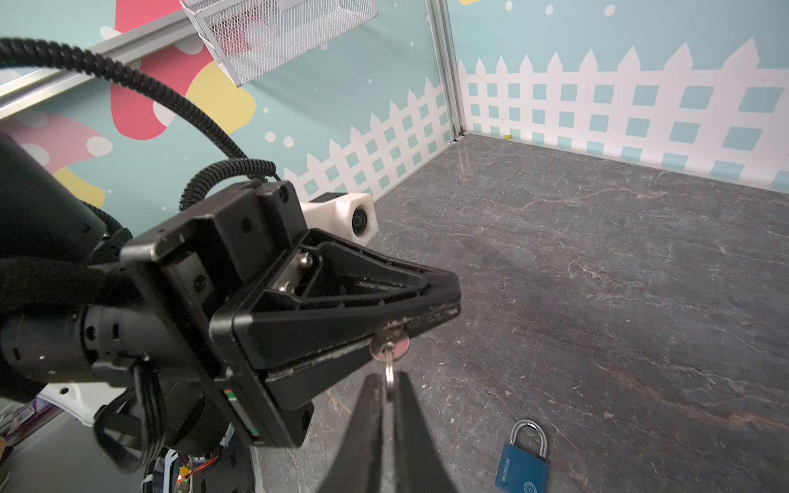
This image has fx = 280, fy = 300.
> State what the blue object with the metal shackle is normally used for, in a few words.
locking things securely
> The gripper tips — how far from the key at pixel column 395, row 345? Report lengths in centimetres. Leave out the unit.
1.6
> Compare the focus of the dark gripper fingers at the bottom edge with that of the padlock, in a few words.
fingers blurry, padlock sharper
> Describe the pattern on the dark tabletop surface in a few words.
marble-like with thin, light veins
